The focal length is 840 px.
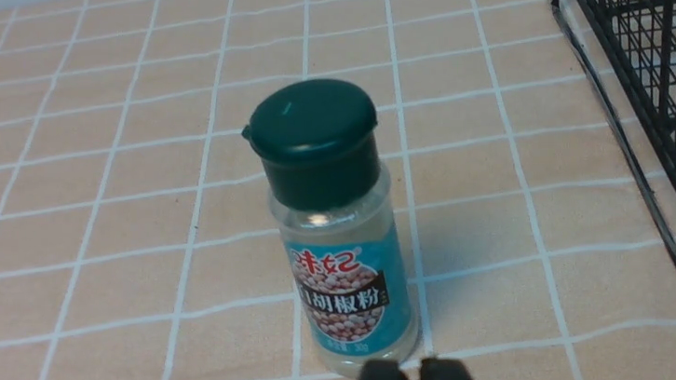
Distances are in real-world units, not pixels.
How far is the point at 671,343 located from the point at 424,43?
8.97 inches

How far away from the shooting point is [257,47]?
47.9cm

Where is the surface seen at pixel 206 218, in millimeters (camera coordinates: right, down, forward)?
(-57, 13, 373)

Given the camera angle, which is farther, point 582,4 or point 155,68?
point 155,68

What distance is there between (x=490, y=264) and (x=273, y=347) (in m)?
0.088

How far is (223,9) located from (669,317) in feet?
1.108

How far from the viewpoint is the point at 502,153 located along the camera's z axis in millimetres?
369

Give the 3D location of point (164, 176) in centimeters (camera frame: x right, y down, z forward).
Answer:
(-8.1, -0.6, 40.3)

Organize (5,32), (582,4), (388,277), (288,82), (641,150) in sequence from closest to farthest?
(388,277) < (641,150) < (582,4) < (288,82) < (5,32)

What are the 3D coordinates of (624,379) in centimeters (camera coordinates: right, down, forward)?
(9.4, 6.2, 26.9)

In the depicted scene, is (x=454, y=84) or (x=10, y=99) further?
(x=10, y=99)

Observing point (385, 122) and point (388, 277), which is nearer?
point (388, 277)

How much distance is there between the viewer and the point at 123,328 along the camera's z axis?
1.085 feet

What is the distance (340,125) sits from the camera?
23.0 cm

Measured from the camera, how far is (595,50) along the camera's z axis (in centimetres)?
41.5

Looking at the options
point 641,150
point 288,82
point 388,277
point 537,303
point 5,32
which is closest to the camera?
point 388,277

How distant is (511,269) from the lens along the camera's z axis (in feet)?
1.033

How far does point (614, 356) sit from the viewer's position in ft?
0.907

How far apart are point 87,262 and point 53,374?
0.197 ft

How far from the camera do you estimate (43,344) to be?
33.3cm

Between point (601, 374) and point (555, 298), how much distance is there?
3.7cm

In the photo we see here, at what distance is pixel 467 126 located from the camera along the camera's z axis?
1.277 ft

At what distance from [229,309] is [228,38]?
0.214m
